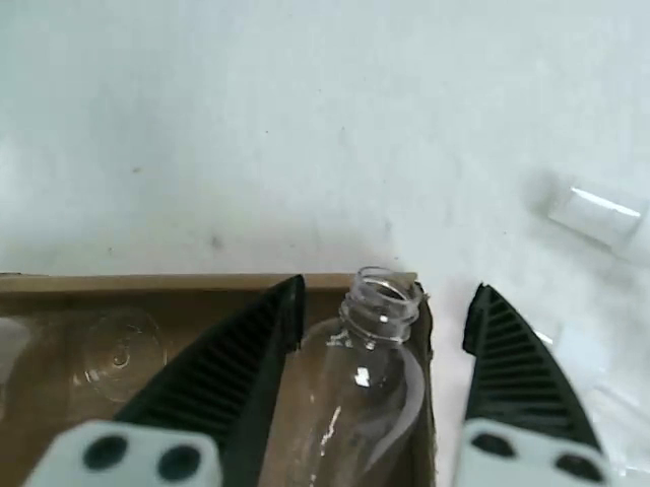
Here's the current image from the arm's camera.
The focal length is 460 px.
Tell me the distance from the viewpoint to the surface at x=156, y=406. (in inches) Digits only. 3.4
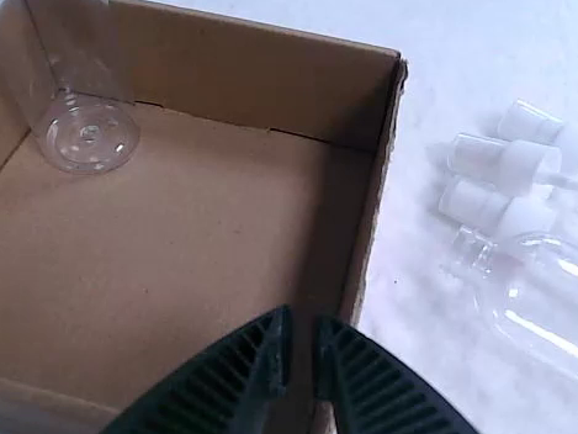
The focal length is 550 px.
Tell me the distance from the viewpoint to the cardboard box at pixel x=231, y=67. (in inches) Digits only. 9.1
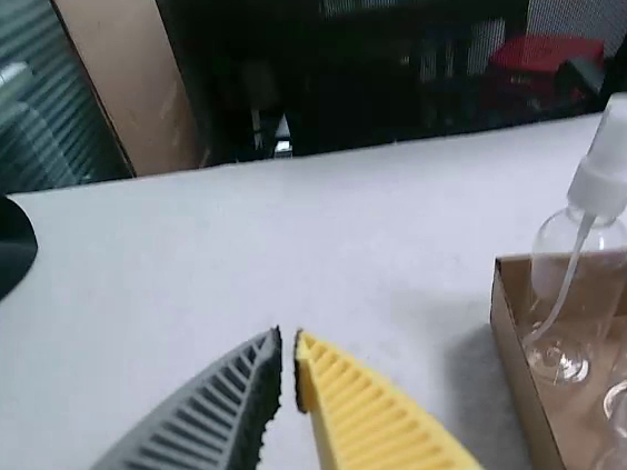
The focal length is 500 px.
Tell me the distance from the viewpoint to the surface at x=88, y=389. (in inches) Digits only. 12.1
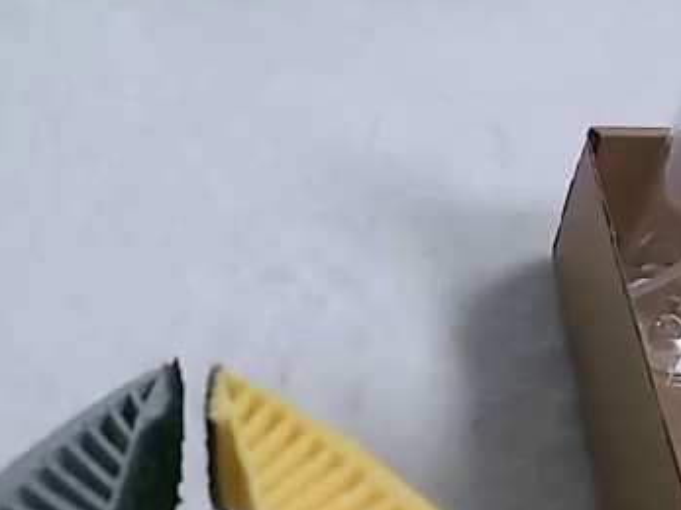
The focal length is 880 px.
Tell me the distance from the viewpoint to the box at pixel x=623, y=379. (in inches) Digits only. 8.7
